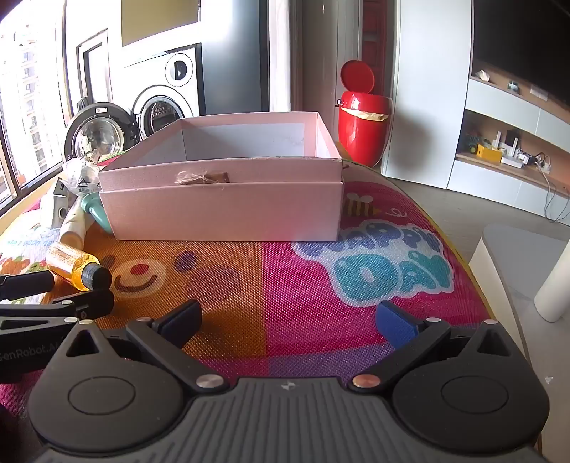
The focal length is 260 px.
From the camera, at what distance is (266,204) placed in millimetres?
187

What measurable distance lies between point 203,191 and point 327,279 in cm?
10.5

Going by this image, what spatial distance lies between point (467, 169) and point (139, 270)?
1.76 metres

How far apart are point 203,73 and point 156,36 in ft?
1.47

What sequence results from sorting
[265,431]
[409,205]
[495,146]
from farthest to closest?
[495,146] → [409,205] → [265,431]

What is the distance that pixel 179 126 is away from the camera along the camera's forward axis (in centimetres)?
31.9

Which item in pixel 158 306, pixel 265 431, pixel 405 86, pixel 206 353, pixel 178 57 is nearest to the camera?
pixel 265 431

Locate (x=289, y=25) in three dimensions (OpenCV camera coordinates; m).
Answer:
(0.006, -0.909, 0.861)

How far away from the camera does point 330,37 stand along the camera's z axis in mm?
1033

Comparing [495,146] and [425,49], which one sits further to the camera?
[495,146]

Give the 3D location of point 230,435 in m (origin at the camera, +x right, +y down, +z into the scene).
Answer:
(-0.010, 0.034, 0.037)

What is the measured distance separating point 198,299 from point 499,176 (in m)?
1.86

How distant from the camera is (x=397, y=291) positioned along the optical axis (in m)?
0.17

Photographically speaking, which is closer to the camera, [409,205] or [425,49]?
[409,205]

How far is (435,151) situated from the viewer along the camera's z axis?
4.497 ft

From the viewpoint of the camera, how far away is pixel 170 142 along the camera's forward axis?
0.30 meters

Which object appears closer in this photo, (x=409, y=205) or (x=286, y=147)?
(x=409, y=205)

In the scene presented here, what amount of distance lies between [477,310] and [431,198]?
145.6cm

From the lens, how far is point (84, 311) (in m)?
0.11

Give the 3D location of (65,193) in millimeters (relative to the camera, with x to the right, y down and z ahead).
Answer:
(-265, -55, 230)

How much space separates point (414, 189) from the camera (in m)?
1.47

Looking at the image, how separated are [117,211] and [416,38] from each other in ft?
5.28

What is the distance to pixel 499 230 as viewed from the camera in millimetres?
437
